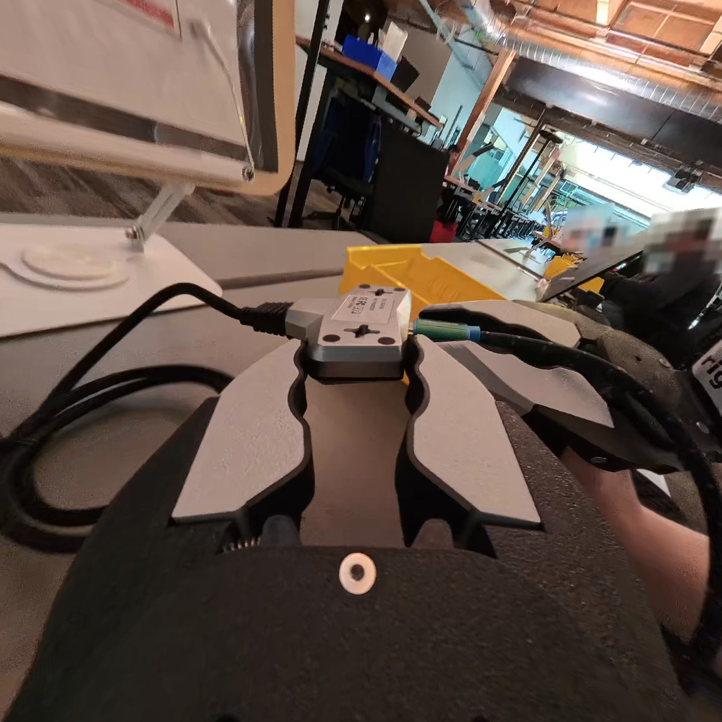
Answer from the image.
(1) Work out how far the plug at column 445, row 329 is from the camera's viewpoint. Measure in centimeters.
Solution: ~14.8 cm
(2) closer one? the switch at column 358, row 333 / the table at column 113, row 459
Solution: The switch
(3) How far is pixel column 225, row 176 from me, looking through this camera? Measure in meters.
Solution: ~0.242 m
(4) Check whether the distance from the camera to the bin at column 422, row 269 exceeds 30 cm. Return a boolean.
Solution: True
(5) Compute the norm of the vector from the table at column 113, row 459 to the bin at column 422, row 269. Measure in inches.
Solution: ~17.9 in
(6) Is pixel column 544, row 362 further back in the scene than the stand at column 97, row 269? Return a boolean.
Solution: False
